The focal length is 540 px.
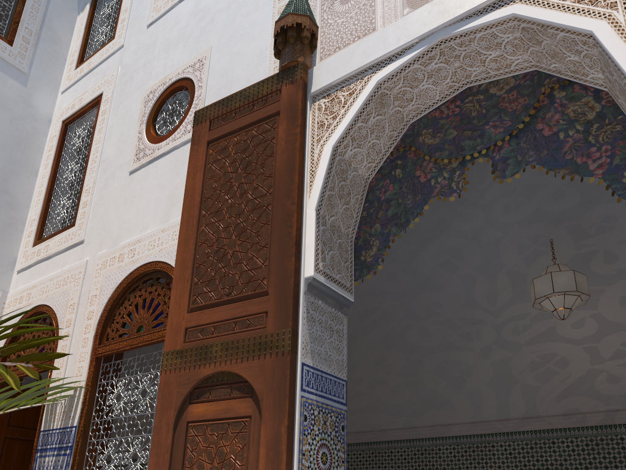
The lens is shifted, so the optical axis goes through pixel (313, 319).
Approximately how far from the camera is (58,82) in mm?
3873

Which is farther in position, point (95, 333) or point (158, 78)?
point (158, 78)

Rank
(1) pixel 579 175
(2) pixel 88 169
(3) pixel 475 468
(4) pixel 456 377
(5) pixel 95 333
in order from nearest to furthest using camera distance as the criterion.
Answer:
(1) pixel 579 175
(5) pixel 95 333
(2) pixel 88 169
(3) pixel 475 468
(4) pixel 456 377

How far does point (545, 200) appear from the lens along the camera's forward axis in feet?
12.7

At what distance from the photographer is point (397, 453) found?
3.96 metres

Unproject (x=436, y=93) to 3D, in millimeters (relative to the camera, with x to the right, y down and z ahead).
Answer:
(466, -851, 2015)

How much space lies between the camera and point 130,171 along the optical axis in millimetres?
2836

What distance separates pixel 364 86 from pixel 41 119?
9.03 feet

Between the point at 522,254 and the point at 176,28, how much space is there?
2697 mm

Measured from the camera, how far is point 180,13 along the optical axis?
308 centimetres

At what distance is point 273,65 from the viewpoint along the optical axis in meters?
2.35

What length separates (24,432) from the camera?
3.05 metres

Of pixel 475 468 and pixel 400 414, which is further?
pixel 400 414

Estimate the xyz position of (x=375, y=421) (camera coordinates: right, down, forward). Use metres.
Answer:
(0.48, 0.79, 4.14)

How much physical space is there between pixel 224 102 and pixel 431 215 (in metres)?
2.52

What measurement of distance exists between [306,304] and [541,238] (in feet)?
8.62

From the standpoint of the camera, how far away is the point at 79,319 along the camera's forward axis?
2.69 m

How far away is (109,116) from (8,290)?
1.23m

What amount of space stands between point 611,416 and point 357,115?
245 cm

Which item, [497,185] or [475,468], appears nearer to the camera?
[475,468]

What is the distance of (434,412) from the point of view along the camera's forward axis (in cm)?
388

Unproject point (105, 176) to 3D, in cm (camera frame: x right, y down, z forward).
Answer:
(-116, -80, 300)

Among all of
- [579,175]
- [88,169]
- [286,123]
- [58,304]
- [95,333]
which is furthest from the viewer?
[88,169]
